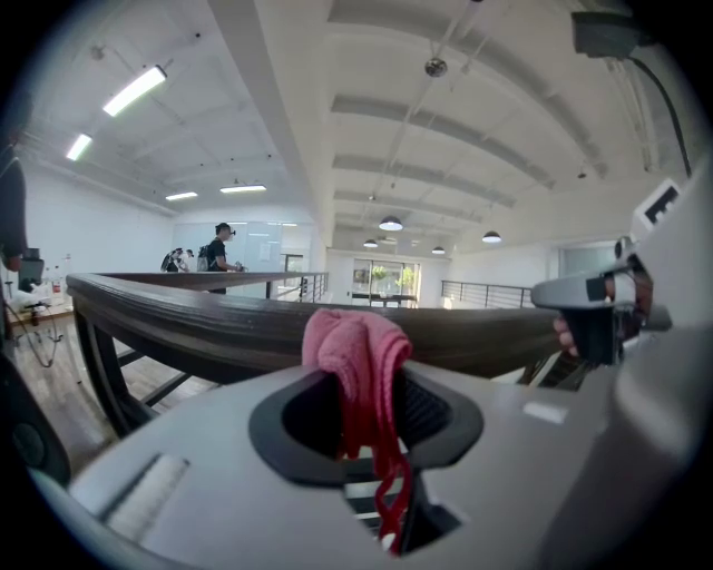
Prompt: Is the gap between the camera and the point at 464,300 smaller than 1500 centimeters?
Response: yep

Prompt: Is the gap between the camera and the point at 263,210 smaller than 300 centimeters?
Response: nope

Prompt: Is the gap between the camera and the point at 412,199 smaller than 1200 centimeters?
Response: yep

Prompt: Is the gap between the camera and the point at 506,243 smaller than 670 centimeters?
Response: yep

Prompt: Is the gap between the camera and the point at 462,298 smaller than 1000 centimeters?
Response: yep

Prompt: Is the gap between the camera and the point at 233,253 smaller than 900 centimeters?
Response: yep

